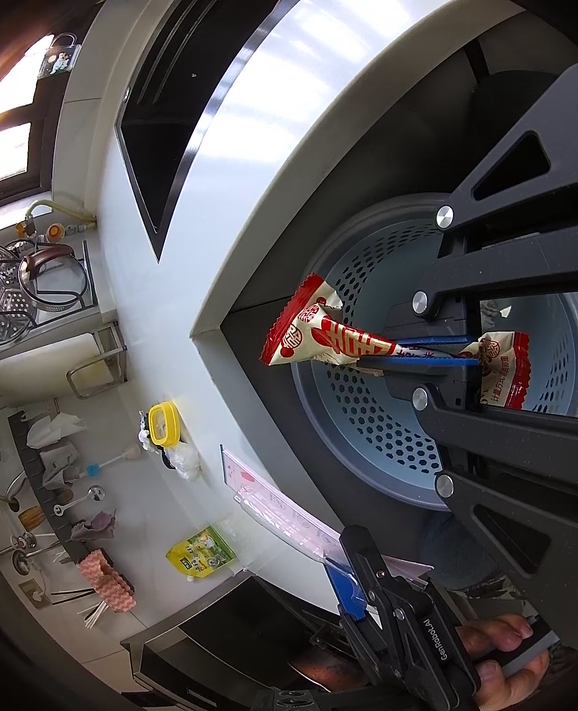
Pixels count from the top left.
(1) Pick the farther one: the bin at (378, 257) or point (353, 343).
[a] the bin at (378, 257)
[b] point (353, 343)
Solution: a
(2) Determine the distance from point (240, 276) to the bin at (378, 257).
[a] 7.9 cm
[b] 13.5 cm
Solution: b
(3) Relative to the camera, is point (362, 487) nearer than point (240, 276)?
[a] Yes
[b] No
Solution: b
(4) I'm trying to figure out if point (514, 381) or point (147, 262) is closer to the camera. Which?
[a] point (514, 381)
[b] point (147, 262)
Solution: a
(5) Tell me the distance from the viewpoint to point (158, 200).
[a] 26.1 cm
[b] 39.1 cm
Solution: a
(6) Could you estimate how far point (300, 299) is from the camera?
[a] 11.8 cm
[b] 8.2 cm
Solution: a
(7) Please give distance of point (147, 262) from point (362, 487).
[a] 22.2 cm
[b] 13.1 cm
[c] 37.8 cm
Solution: c
